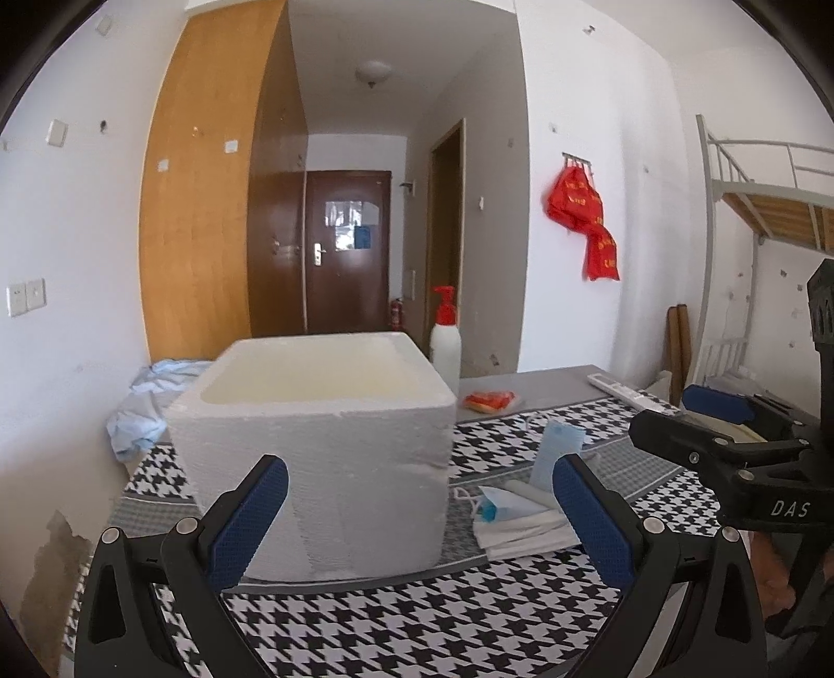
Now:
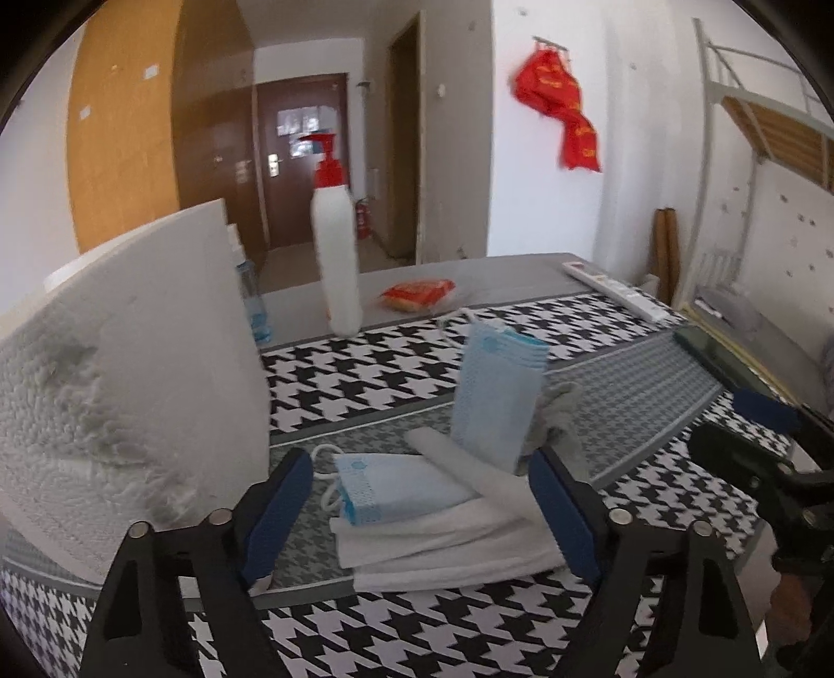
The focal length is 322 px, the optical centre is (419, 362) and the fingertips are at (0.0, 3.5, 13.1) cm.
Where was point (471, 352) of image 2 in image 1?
[547, 434]
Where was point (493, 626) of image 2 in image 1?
[563, 573]
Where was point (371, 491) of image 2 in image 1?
[501, 501]
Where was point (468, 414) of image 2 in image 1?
[542, 468]
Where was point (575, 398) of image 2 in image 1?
[596, 465]
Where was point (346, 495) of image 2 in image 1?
[489, 503]
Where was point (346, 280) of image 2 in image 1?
[453, 391]
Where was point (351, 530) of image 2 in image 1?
[486, 526]
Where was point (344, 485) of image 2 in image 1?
[487, 498]
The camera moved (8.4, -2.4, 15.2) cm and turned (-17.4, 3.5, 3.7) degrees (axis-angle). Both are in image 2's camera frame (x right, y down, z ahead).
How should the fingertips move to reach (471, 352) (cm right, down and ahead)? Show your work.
In image 1: (547, 434)
Lens distortion: too large to triangulate
Depth by eye: about 16.2 cm
Right of the camera = (x - centre x) * depth / focal length = (471 - 419) * 16.2 / 322 = 2.6 cm
Down from the camera = (y - centre y) * depth / focal length = (352 - 362) * 16.2 / 322 = -0.5 cm
Offset = (right, down, depth) - fingertips = (2.6, -0.5, 16.2) - (0.0, 3.5, 13.1) = (2.6, -4.0, 3.1) cm
Would closing now pinch that exact spot? no
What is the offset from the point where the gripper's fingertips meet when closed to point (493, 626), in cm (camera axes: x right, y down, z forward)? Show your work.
In image 1: (563, 573)
Lens distortion: large, but it has little effect on this depth
Corrected for the turn = (563, 573) rotated by (17.4, -3.5, -3.7) degrees = (532, 443)
Disparity in y = 443 - 626 = -183 px
Pixels from centre = 443 - 362 = 81 px
Depth = (focal length * move down - pixels from centre * move ahead) / disparity = (322 * (-2.4) - 81 * 15.2) / (-183) = (-772.8 - 1231.2) / (-183) = -2004 / (-183) = 11.0 cm
Right of the camera: about 3.4 cm
Down from the camera: about 12.3 cm
Offset = (right, down, depth) - fingertips = (3.4, 12.3, 11.0) - (0.0, 3.5, 13.1) = (3.4, 8.8, -2.1) cm
Would closing now pinch that exact spot? no
